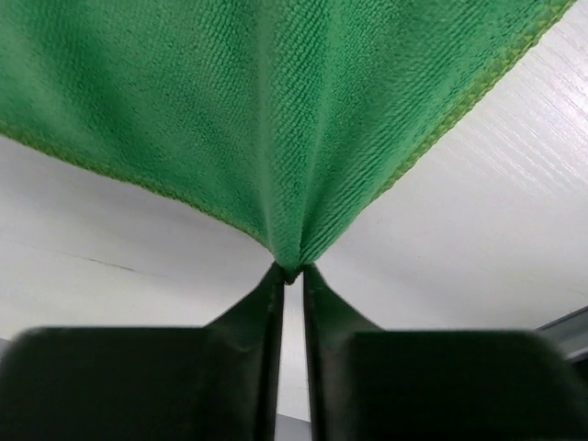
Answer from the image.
Please tell me the depth of the towel at column 277, row 110 as seen from the camera.
[A] 25 centimeters
[B] 39 centimeters
[C] 16 centimeters
[D] 10 centimeters
Answer:
[D]
